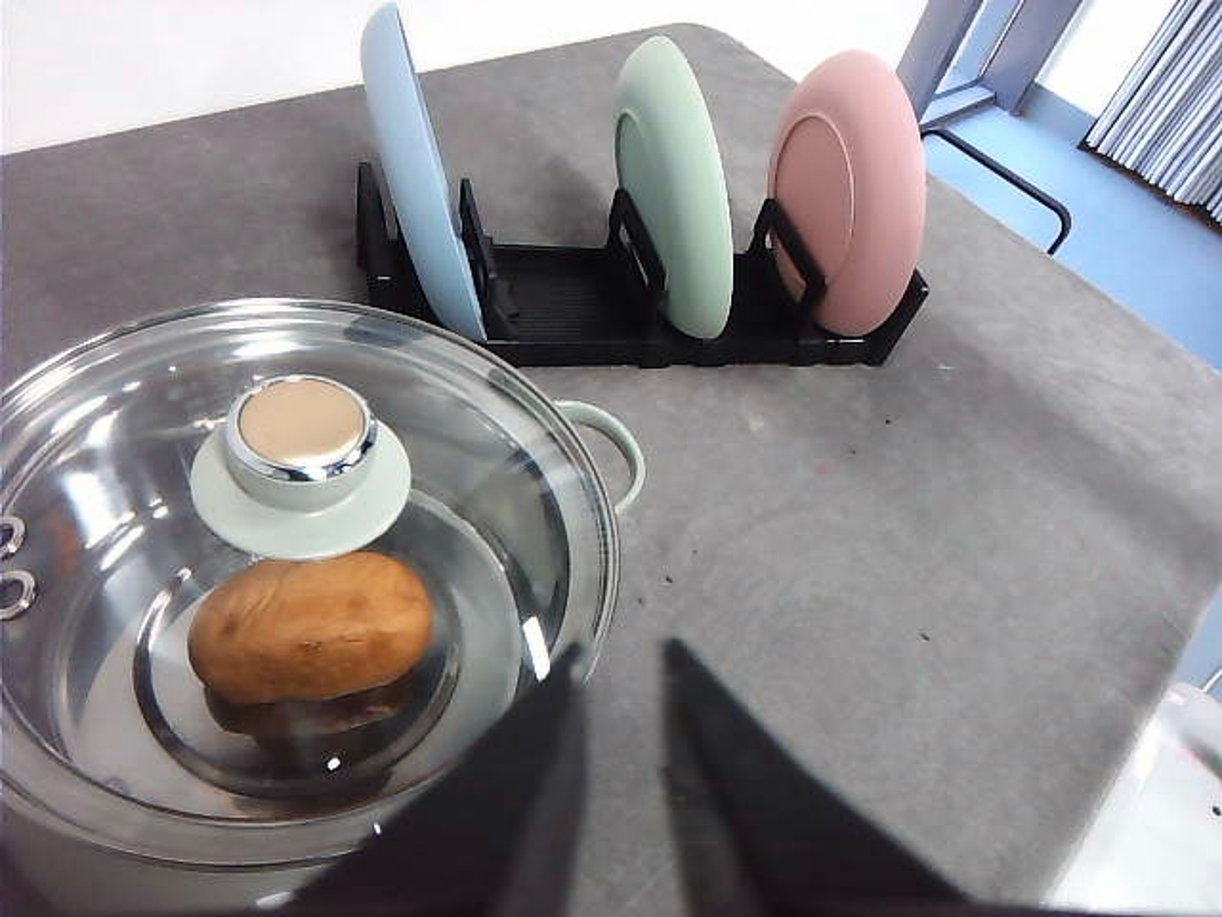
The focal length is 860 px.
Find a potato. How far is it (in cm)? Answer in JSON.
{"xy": [316, 629], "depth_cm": 34.4}
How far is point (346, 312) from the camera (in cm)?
40.2
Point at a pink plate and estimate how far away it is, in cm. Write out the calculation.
Pixel: (846, 176)
Opposite edges: (847, 52), (847, 333)
Apparent size = 333 - 52 = 281 px
True size ~ 19.4 cm
Distance = focal length * true size / apparent size = 860 * 19.4 / 281 = 59.4 cm
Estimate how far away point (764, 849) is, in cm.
7.5
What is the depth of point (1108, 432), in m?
0.742
